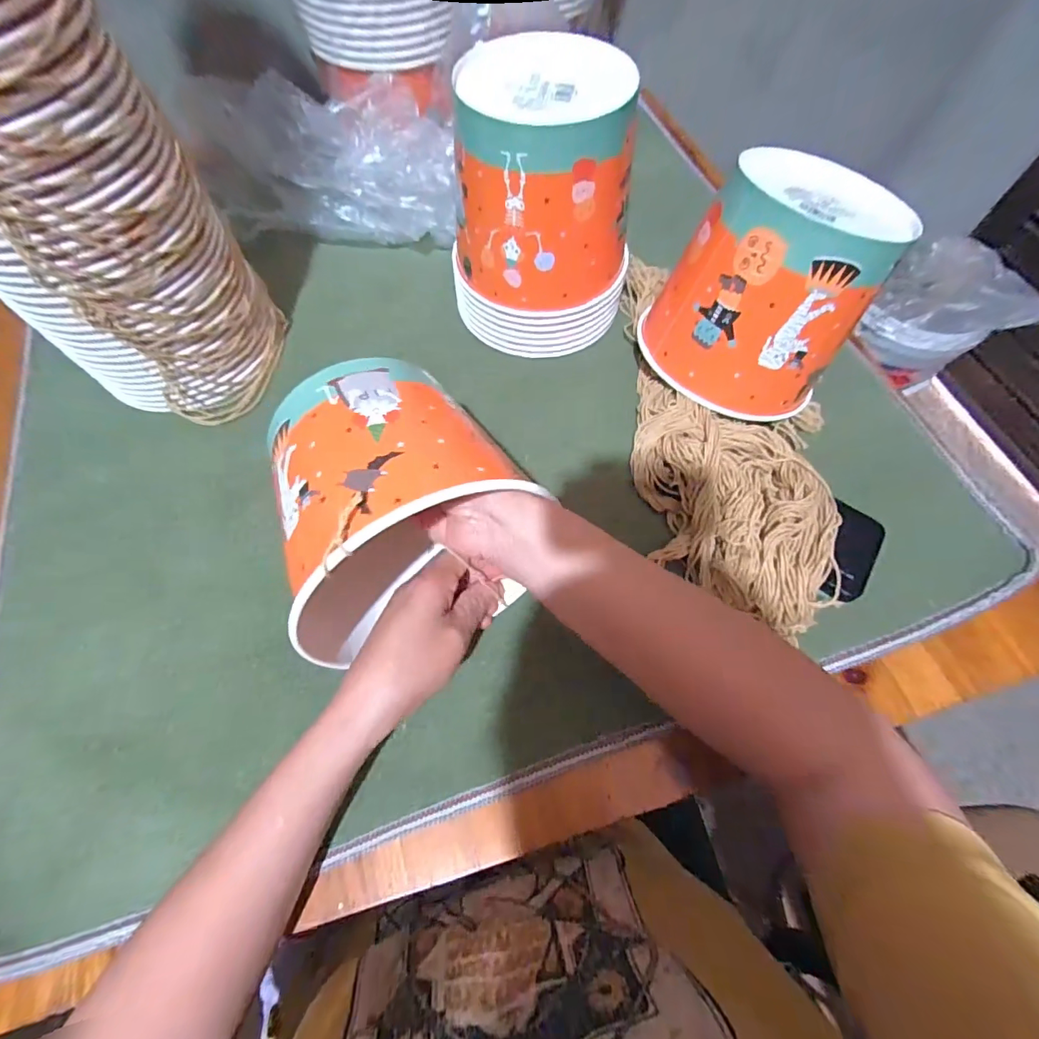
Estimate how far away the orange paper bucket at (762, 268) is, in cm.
36.9
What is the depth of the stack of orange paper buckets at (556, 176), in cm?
41.0
